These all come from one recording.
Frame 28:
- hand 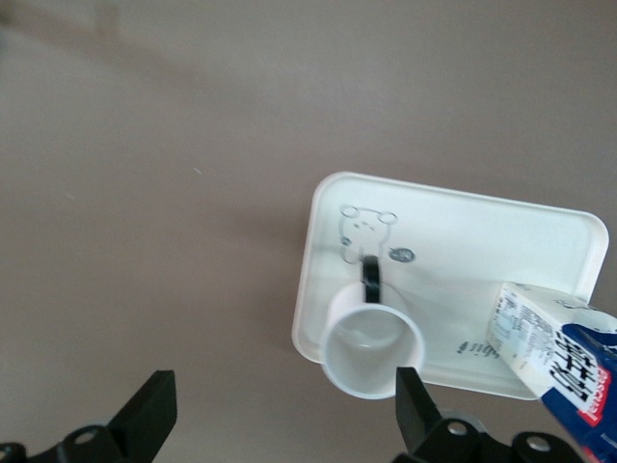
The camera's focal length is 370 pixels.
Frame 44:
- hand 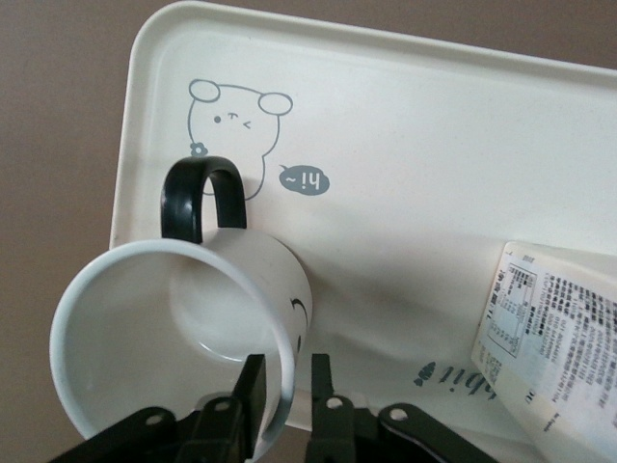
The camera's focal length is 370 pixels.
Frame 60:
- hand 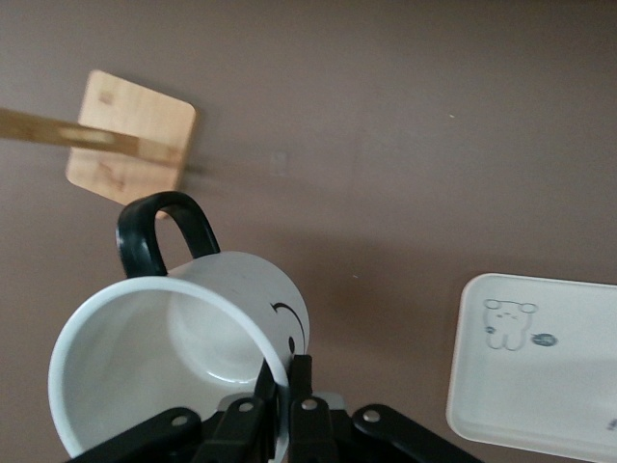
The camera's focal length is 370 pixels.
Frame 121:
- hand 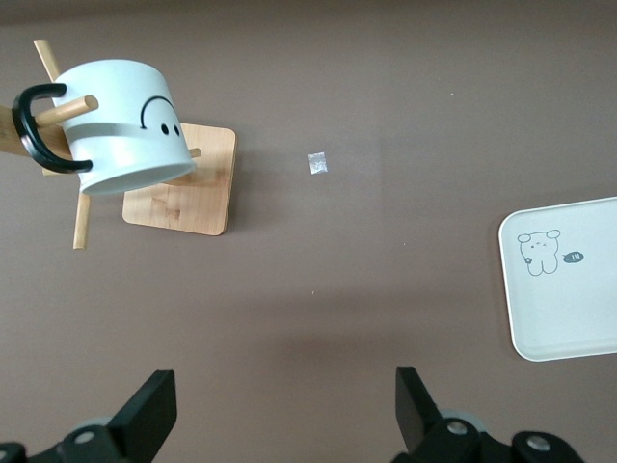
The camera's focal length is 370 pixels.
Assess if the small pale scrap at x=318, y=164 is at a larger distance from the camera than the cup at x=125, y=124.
yes
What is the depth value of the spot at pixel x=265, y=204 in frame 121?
22.0 in
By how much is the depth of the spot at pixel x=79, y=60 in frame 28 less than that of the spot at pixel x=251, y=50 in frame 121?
6.4 in
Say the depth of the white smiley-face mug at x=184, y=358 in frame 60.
8.2 in
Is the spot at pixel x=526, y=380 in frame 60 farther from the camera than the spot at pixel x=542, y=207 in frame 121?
no
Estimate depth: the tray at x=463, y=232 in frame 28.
15.6 in
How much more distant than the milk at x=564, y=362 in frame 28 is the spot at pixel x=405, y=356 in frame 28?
3.0 in
